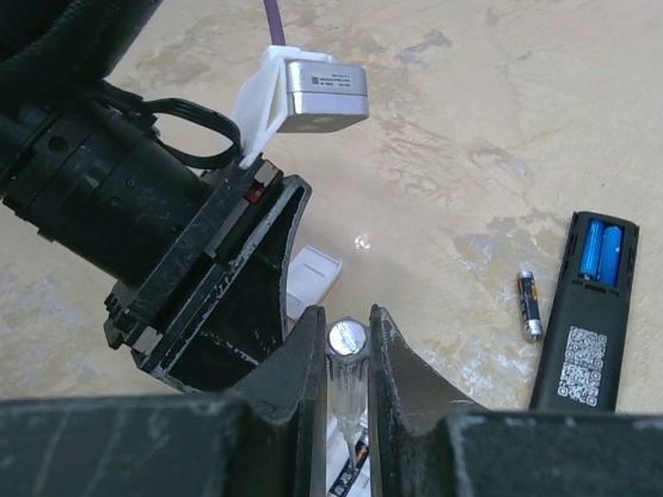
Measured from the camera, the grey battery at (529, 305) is 0.265 metres away.
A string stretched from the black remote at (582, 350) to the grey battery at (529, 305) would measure 0.038 metres.
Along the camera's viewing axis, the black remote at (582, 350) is 0.239 metres out.
